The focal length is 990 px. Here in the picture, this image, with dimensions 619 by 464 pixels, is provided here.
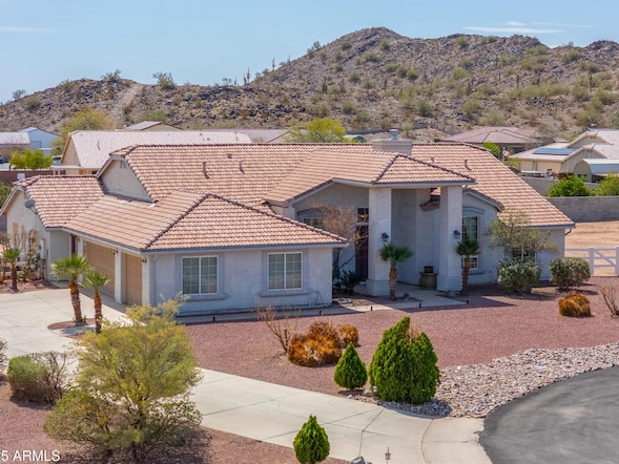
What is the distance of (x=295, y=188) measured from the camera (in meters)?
32.6

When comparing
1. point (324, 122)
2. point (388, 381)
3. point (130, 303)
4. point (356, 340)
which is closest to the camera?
point (388, 381)

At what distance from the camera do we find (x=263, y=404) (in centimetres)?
1835

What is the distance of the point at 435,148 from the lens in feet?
126

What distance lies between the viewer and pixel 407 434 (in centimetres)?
1675

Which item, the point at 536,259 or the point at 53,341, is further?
the point at 536,259

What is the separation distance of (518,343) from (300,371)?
6.08 m

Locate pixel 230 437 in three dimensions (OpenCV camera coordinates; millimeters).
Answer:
(-1290, 3363, 16272)

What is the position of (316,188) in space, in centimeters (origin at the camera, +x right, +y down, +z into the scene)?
(24, -141, 3198)

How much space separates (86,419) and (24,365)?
328 cm

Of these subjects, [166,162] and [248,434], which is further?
[166,162]

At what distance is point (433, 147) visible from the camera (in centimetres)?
3841

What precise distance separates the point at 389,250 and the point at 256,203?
505cm

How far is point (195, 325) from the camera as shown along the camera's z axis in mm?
25912

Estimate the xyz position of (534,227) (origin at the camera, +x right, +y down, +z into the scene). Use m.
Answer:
(7.58, -0.16, 33.45)

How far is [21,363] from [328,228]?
14.5 m

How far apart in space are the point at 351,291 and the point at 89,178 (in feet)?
38.3

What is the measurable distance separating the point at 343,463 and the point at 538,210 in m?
21.4

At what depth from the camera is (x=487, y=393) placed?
19.2m

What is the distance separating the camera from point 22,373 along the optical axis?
58.0 feet

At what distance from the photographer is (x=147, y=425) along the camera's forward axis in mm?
15054

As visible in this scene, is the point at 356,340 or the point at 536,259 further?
the point at 536,259

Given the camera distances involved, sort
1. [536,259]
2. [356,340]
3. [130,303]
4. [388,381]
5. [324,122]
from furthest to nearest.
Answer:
1. [324,122]
2. [536,259]
3. [130,303]
4. [356,340]
5. [388,381]
